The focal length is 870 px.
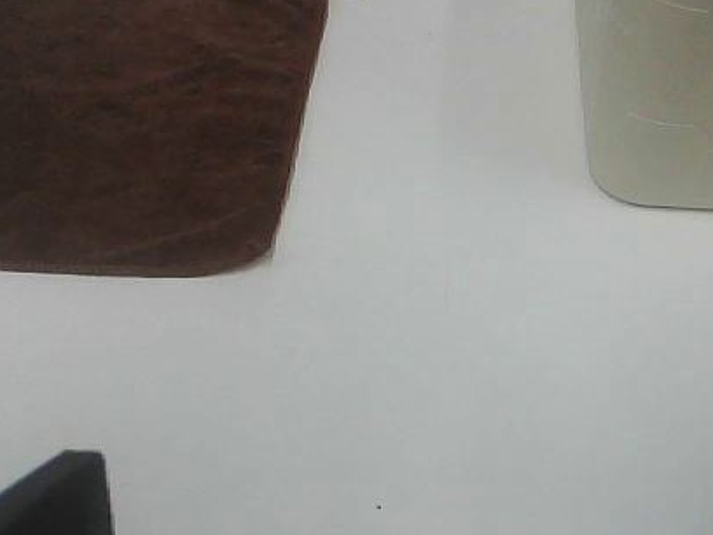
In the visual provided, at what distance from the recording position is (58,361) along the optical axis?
0.441 meters

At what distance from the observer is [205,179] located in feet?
1.654

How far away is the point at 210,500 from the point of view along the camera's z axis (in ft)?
1.280

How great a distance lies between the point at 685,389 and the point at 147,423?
25.6cm

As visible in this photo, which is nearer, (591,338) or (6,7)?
(591,338)

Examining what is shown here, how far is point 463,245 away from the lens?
18.56 inches

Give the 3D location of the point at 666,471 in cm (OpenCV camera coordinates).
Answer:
(14.0, 9.2, 38.5)

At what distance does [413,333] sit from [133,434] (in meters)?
0.141

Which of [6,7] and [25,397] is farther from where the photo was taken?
[6,7]

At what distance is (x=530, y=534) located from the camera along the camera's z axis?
0.371 meters

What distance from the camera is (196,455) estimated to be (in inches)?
15.91

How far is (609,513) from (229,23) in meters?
0.392

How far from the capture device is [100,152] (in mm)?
518

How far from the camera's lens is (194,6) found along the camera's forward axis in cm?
59.8

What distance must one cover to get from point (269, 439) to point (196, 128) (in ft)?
0.685

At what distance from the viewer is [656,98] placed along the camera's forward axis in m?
0.411

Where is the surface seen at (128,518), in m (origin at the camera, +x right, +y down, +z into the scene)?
(-0.099, 0.109, 0.388)

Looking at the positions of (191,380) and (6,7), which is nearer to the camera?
(191,380)

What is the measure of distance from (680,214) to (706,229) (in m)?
0.017

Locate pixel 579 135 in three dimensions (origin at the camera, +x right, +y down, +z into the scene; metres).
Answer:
(0.134, -0.079, 0.520)

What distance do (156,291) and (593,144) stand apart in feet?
0.812
